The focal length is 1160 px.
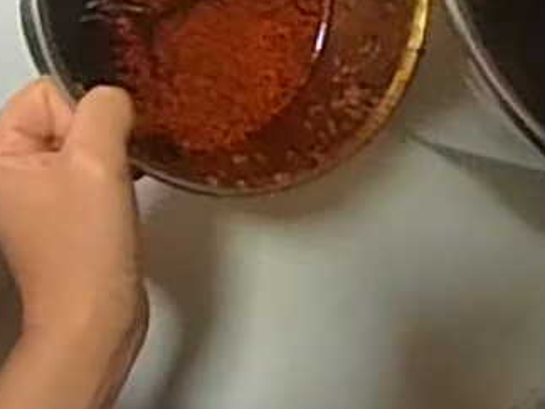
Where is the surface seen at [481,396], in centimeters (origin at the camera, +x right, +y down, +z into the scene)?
(13.8, 12.6, 78.7)

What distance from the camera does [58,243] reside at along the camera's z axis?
404 mm

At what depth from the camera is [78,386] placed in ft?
1.314

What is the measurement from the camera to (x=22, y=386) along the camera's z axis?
39.6 centimetres

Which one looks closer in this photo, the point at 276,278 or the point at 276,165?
the point at 276,165

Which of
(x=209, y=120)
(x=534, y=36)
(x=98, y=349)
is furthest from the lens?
(x=534, y=36)

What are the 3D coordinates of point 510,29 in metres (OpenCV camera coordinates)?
(0.142, -0.105, 0.706)

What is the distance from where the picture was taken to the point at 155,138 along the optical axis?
0.537 metres

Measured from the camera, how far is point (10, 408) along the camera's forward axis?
393 millimetres

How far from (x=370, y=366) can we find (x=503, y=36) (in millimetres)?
230

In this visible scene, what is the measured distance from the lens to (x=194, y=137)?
53.7cm

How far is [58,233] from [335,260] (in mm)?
381

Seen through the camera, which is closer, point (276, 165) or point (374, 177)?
point (276, 165)

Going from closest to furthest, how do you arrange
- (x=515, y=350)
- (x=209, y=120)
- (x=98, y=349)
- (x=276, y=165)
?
(x=98, y=349)
(x=276, y=165)
(x=209, y=120)
(x=515, y=350)

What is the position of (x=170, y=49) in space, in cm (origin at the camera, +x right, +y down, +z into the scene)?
(-4.7, -7.1, 52.8)

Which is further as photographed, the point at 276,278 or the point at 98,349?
the point at 276,278

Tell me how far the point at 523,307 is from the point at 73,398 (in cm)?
44.5

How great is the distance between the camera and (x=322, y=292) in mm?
767

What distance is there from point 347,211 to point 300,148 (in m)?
0.281

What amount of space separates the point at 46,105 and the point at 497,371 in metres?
0.448

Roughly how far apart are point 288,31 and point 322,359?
0.294 m

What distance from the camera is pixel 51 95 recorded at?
0.431 meters

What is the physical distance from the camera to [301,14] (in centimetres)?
54.0
